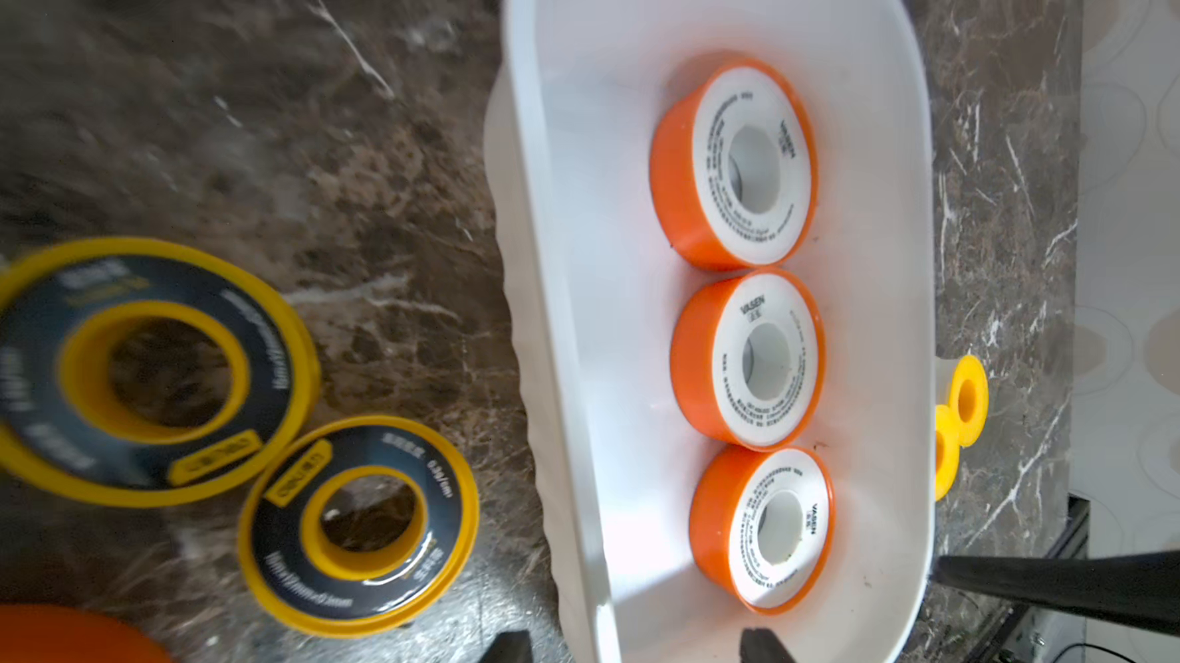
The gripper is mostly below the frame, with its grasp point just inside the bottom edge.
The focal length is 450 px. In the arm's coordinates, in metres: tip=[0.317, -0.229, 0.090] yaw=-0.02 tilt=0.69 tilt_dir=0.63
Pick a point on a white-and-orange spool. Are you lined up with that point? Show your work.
White-and-orange spool: at (733, 147)
Going straight down, the gripper lands at: (601, 619)
Error right in the image: about 0.082 m
Error up in the image: about 0.137 m
Image right, in the arm's axes = (cos(yaw), sin(yaw)) = (cos(-0.02), sin(-0.02)) = (1.000, -0.020)
Image up, in the arm's axes = (-sin(yaw), cos(yaw)) = (0.020, 1.000)
Move = error right * image right + error up * image up = 0.082 * (1.000, -0.020) + 0.137 * (0.020, 1.000) = (0.085, 0.135) m
Goal = tip + move = (0.317, -0.229) + (0.085, 0.135) = (0.402, -0.094) m
Length of the move = sqrt(0.085^2 + 0.135^2) = 0.160 m
Lined up (within 0.02 m)? 0.160 >= 0.02, so no
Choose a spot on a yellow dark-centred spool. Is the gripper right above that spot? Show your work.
Yellow dark-centred spool: at (250, 325)
Going straight down, the gripper lands at: (601, 619)
Error right in the image: about -0.067 m
Error up in the image: about 0.066 m
Image right, in the arm's axes = (cos(yaw), sin(yaw)) = (cos(-0.02), sin(-0.02)) = (1.000, -0.020)
Image up, in the arm's axes = (-sin(yaw), cos(yaw)) = (0.020, 1.000)
Move = error right * image right + error up * image up = -0.067 * (1.000, -0.020) + 0.066 * (0.020, 1.000) = (-0.066, 0.067) m
Goal = tip + move = (0.317, -0.229) + (-0.066, 0.067) = (0.251, -0.162) m
Length of the move = sqrt((-0.066)^2 + 0.067^2) = 0.094 m
Lined up (within 0.02 m)? 0.094 >= 0.02, so no
